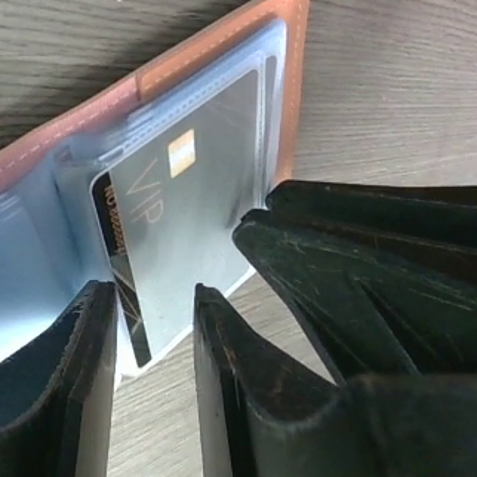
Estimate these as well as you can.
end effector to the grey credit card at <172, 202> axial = 18 mm
